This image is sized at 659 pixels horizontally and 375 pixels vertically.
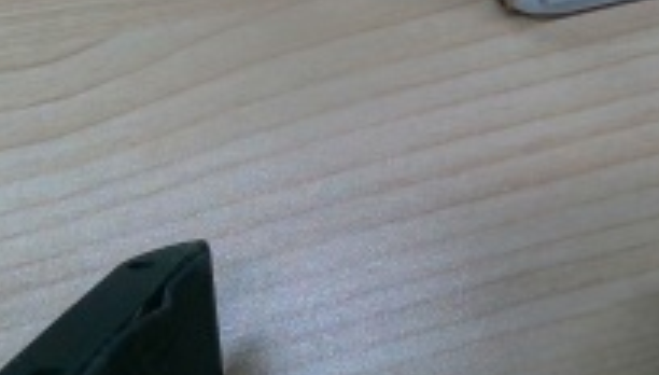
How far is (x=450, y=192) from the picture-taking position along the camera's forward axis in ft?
0.39

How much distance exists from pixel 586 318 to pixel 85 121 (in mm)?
94

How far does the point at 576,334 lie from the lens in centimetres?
10.1

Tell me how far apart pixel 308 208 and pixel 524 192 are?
3.7 centimetres

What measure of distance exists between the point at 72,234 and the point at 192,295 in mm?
46

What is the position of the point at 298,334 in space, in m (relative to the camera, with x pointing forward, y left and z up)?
(0.107, 0.004, -0.022)

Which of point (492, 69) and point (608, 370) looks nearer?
point (608, 370)

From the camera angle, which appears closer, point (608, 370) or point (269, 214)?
point (608, 370)

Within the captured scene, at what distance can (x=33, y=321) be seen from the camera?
11.3cm

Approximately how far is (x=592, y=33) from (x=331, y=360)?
8.1cm

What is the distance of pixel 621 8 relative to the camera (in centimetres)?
13.7

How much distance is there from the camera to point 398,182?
0.393ft

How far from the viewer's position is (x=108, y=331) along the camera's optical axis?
0.07 m

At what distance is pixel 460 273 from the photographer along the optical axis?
10.9 cm

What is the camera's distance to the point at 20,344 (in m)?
0.11

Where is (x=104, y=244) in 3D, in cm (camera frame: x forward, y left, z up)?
(11.9, 3.6, -1.0)

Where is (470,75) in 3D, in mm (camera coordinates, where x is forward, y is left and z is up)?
(131, -27, 21)

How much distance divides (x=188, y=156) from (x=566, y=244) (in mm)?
67

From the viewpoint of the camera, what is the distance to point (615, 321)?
4.01 inches

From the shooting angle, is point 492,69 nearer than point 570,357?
No

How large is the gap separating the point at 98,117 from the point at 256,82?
1.15 inches
